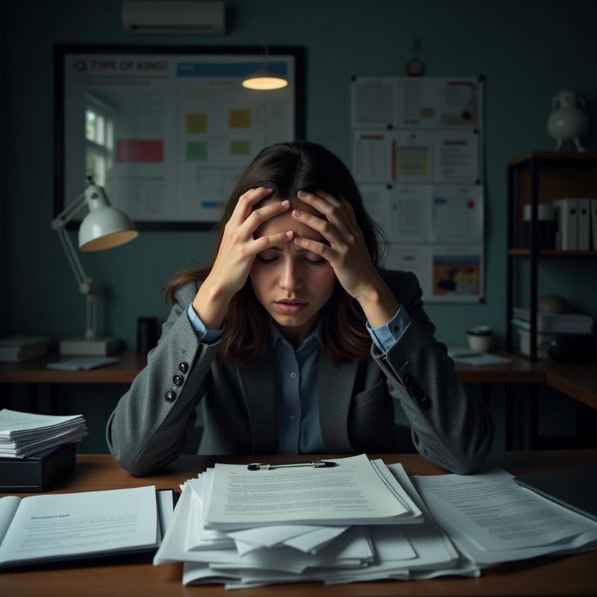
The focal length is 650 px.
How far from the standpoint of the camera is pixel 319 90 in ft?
10.0

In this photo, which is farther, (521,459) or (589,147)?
(589,147)

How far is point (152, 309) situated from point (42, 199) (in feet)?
2.38

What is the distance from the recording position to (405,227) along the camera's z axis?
10.2ft

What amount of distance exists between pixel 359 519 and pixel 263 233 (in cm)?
64

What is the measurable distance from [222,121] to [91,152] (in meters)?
0.63

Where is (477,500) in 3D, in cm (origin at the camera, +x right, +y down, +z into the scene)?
(28, 31, 99)

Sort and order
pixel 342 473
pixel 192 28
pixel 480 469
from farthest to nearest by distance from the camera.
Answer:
pixel 192 28 > pixel 480 469 > pixel 342 473

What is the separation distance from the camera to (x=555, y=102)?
118 inches

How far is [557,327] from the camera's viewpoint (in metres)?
2.82

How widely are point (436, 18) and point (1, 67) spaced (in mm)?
2038

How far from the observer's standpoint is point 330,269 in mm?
1298

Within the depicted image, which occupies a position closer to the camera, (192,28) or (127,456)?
(127,456)

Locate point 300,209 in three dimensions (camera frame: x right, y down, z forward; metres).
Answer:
(0.00, -0.18, 1.29)

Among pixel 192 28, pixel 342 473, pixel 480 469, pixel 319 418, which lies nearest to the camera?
pixel 342 473

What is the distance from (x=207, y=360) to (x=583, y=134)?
2416 millimetres

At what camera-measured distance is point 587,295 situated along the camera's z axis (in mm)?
3119

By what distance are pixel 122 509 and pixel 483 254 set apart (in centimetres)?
250

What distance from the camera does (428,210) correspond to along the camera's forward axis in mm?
3107

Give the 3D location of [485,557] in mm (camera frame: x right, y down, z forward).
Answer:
(227, 314, 787)

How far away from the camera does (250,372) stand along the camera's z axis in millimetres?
1393

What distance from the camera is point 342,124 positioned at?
3.07 metres
